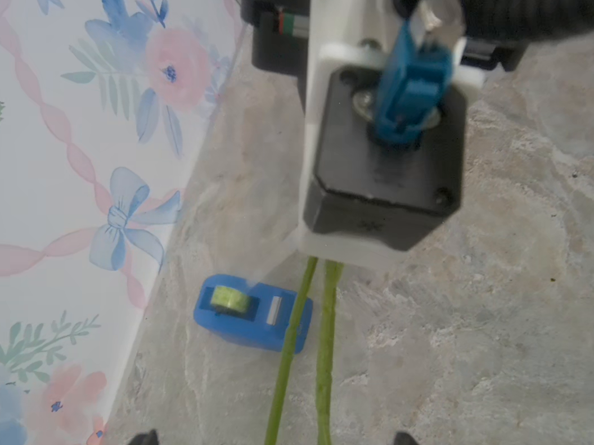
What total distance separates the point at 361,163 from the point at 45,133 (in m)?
0.512

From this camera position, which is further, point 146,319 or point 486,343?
point 146,319

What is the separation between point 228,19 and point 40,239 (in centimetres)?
52.1

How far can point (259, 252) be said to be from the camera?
0.443 metres

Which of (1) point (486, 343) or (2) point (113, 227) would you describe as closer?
(1) point (486, 343)

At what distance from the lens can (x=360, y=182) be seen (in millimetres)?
84

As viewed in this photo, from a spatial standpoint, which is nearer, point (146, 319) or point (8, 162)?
point (8, 162)

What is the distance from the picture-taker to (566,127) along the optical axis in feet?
1.026

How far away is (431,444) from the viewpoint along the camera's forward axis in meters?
0.265

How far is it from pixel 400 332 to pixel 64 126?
0.471 metres

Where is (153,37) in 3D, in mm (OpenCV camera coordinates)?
(-232, -278, 602)

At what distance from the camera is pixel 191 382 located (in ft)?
1.349

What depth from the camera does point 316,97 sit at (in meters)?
0.095

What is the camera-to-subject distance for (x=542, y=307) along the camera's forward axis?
0.267 m

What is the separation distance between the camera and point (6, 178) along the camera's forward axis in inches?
16.68

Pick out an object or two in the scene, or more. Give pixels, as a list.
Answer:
- stems [280, 387]

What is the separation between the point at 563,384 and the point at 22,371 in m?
0.518

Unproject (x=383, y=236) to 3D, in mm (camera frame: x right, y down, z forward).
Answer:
(20, 3, 93)
